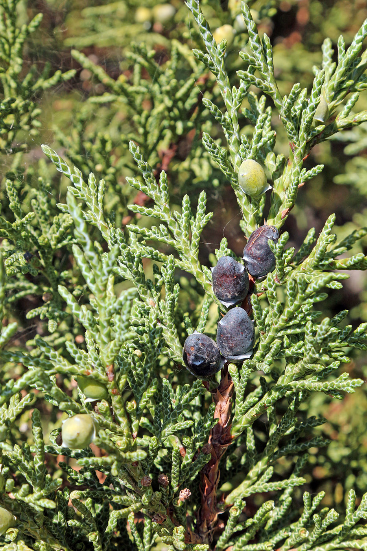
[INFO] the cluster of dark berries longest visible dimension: 2.7 centimetres
